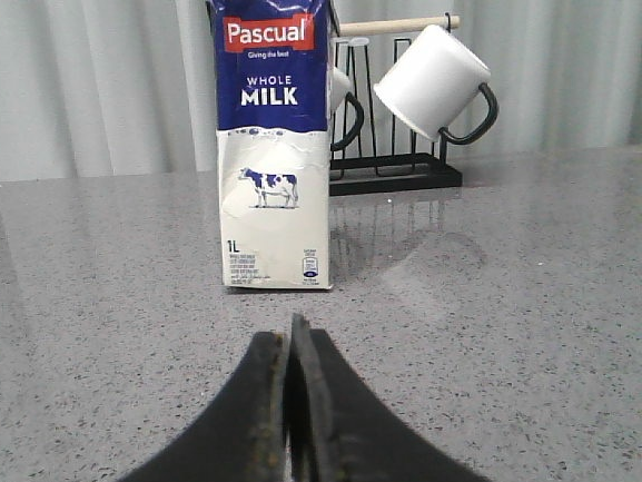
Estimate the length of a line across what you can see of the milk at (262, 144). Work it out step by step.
Physical span ≈ 7.0 cm
Endpoints: (218, 144), (328, 144)
Span in pixels = 328 - 218 = 110 px
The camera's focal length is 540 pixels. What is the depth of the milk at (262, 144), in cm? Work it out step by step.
Depth = focal length * physical span / span in pixels = 540 * 7.0 / 110 = 34.4 cm
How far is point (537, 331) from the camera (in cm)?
31.5
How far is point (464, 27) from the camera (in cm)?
74.0
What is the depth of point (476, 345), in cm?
30.4
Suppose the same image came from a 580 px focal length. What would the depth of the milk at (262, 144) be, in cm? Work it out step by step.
Depth = focal length * physical span / span in pixels = 580 * 7.0 / 110 = 36.9 cm
